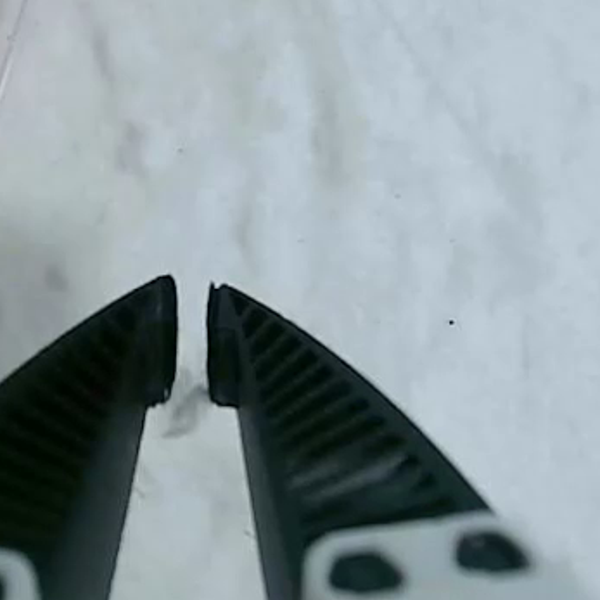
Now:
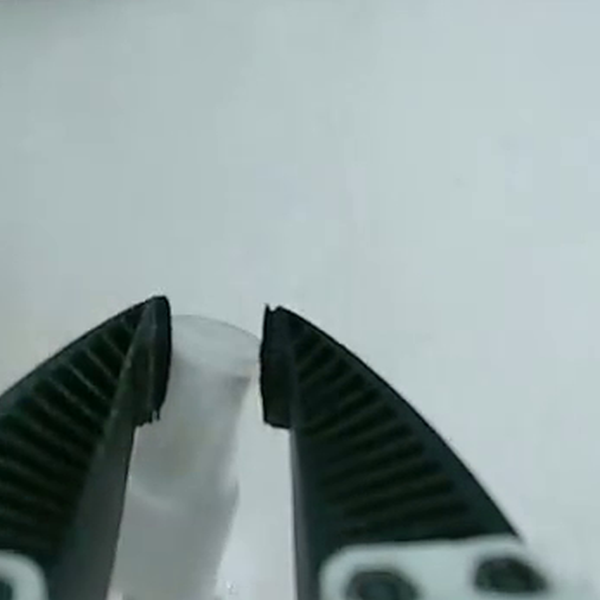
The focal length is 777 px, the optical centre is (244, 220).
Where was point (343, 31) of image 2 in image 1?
out of view
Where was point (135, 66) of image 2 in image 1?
out of view
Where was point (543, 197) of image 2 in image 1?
out of view
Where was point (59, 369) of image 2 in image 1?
on the gripper
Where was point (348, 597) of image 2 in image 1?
on the gripper
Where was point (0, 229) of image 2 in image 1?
out of view
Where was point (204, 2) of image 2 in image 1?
out of view
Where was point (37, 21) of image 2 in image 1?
out of view
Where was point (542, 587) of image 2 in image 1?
on the gripper
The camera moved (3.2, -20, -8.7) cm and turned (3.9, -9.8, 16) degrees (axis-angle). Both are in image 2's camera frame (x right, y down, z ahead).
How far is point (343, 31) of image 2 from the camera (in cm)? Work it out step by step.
Same point in image 1: out of view, so can't triangulate
Depth ≈ 39.0 cm
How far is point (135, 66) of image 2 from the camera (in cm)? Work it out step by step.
Same point in image 1: out of view, so can't triangulate
Depth ≈ 38.0 cm
